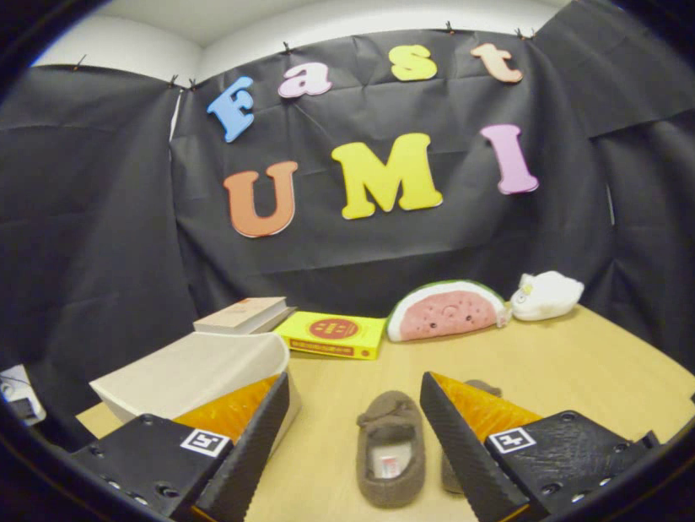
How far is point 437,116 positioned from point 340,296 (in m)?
0.839

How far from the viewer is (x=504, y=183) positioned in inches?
31.60

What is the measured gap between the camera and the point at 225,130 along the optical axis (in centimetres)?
102.1

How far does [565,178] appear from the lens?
0.725 m

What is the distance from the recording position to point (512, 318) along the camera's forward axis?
2.066 feet

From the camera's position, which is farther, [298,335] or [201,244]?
[201,244]

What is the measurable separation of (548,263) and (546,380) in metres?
0.681

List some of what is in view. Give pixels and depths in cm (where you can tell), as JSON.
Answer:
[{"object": "white plush", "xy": [545, 296], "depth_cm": 52.3}, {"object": "yellow flat box", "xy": [330, 334], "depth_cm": 60.3}, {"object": "watermelon plush", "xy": [447, 312], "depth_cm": 59.2}, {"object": "book", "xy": [240, 315], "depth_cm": 66.5}, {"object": "cream storage box", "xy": [195, 368]}, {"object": "brown fuzzy slipper", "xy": [390, 448]}]

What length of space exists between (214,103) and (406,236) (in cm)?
119.1

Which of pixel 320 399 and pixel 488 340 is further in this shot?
pixel 488 340

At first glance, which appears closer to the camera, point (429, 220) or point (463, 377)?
point (463, 377)

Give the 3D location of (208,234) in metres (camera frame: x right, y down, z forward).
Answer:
(-0.575, -0.121, 1.015)

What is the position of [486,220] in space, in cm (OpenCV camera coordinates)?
(47.1, -15.9, 83.2)

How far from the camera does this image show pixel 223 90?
0.990m

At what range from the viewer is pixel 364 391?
1.396 ft

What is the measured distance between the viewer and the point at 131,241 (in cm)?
82.1

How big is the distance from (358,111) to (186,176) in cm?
80.1

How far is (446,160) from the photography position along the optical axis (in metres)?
0.847
